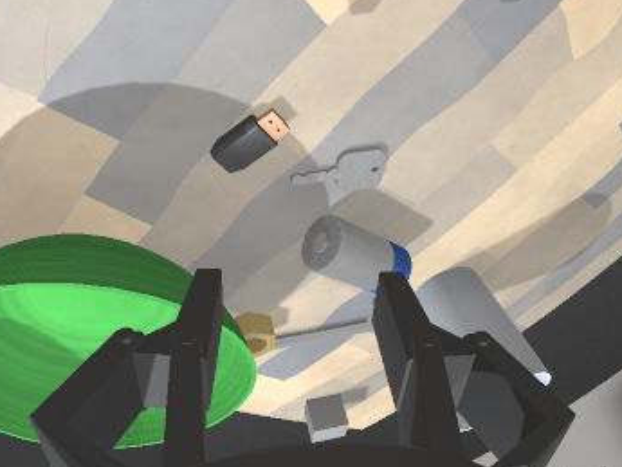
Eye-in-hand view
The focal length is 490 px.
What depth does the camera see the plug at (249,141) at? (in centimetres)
21.4 cm.

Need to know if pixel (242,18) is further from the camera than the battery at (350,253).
No.

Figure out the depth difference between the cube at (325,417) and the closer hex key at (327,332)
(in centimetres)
8.9 cm.

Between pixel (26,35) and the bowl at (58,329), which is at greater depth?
The bowl at (58,329).

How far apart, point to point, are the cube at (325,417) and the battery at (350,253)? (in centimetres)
25.4 cm.

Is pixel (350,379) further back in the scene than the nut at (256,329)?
Yes.

